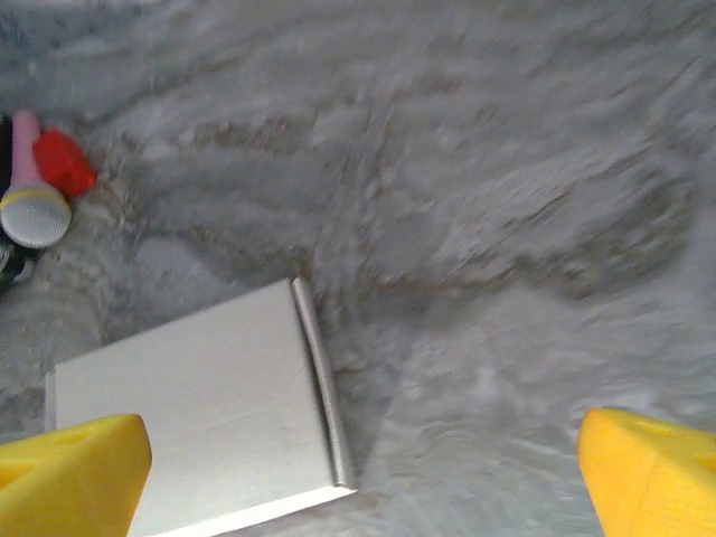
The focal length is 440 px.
Prompt: How much do the fingers need to go left or right to get in line with the pink mic at (36,215)? (Unit: m)
Response: Approximately 0.279 meters left.

Prompt: fingertips—the red block at (60,159) distance? (Unit: m)
Response: 0.434 meters from the fingertips.

Prompt: How far is the pink mic at (36,215) in front of your fingers, counting only the direction they point? (Unit: m)
Response: About 0.290 meters.

